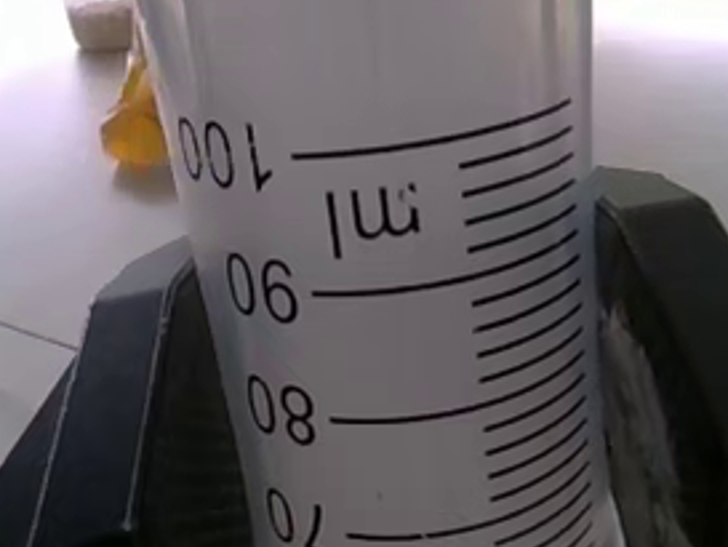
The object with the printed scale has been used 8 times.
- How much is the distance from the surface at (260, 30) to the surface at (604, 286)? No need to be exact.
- 4 cm
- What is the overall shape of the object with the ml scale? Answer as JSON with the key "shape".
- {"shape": "cylinder"}
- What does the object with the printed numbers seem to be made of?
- It seems to be made of translucent plastic.
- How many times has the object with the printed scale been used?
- 8 times
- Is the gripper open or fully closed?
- The gripper is open, with its two dark jaws apart on either side of an object.
